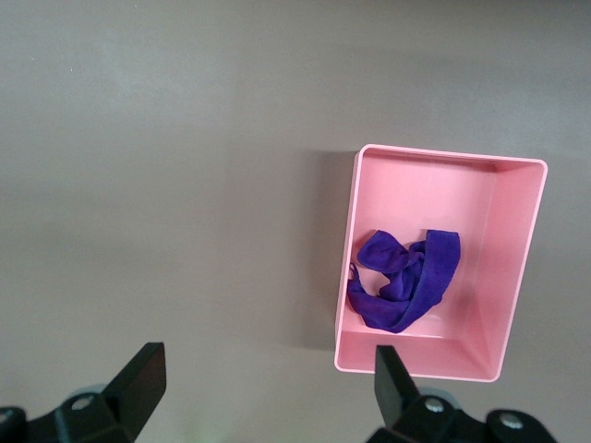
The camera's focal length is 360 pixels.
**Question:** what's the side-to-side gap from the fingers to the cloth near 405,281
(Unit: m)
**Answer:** right by 0.179 m

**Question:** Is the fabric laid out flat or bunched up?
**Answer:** It is bunched up and twisted.

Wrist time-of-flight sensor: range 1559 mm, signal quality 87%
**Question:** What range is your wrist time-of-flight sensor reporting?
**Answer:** 1559 mm

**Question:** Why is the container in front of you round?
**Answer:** It isn't round; the container is rectangular with slightly rounded corners.

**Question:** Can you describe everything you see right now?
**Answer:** I see a pink rectangular bin with a crumpled purple cloth inside it, resting on a plain greyish surface. The two dark fingers of my gripper show at the bottom edge of the view. The rest of the surface looks empty.

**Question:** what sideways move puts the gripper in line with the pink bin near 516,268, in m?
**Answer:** right by 0.315 m

